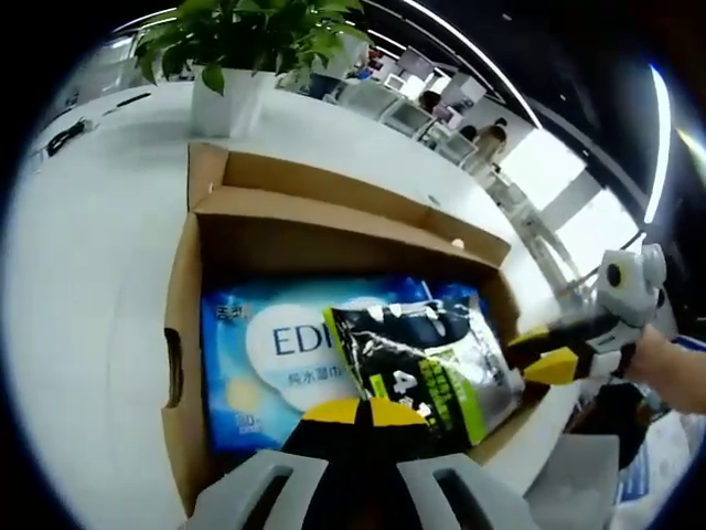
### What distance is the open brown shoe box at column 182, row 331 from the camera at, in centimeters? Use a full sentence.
In camera coordinates, the open brown shoe box at column 182, row 331 has a depth of 7.0 cm.

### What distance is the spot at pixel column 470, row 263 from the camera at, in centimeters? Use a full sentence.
In camera coordinates, the spot at pixel column 470, row 263 has a depth of 21.7 cm.

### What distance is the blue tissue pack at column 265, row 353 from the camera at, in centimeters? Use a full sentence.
In camera coordinates, the blue tissue pack at column 265, row 353 has a depth of 12.7 cm.

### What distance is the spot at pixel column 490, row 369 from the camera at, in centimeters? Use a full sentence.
In camera coordinates, the spot at pixel column 490, row 369 has a depth of 16.7 cm.

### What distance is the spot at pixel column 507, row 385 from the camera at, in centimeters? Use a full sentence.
In camera coordinates, the spot at pixel column 507, row 385 has a depth of 16.7 cm.

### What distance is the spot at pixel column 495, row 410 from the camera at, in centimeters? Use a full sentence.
In camera coordinates, the spot at pixel column 495, row 410 has a depth of 14.5 cm.

